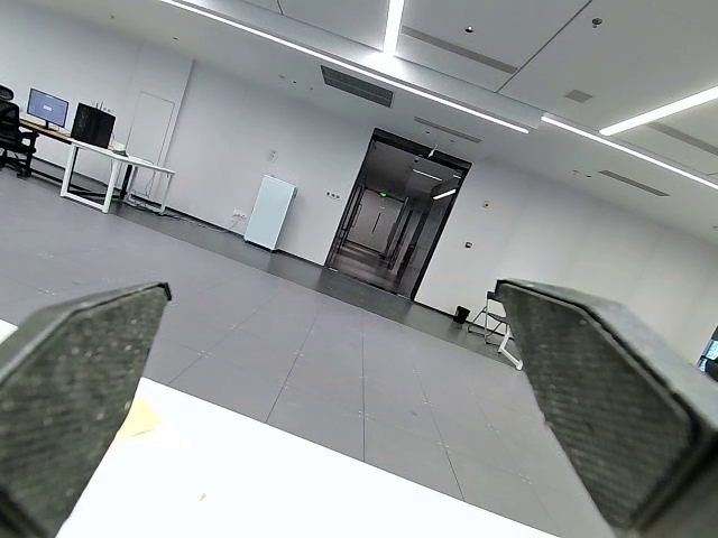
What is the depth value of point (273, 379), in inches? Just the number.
69.8
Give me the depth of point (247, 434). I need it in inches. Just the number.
17.0
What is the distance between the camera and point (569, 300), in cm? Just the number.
7.4
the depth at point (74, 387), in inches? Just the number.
2.9
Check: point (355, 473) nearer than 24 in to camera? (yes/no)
yes
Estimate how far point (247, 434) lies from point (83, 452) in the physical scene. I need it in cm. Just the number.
39.4
